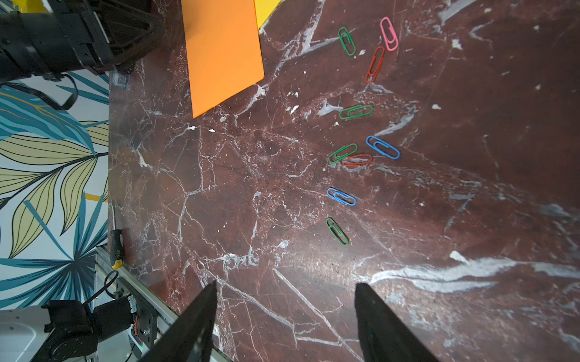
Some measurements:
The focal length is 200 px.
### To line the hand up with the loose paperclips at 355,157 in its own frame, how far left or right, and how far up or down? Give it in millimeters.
61 millimeters right, 23 millimeters up

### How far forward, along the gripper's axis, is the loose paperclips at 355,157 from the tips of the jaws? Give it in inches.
4.3 inches

